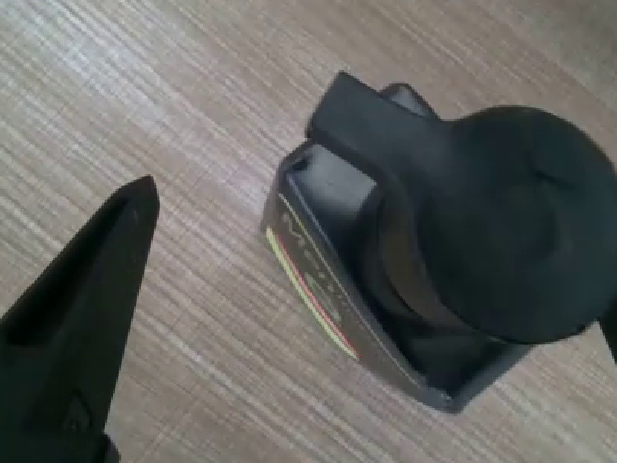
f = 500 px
In three-dimensional space, how far apart are point (329, 181) and point (498, 454)? No need to be exact.
Answer:
6 in
Checking: how far is point (509, 291) from point (597, 436)? No need to be exact.
Answer:
8 in
How far is point (323, 191) from point (452, 424)? No need to be exact.
Answer:
6 in
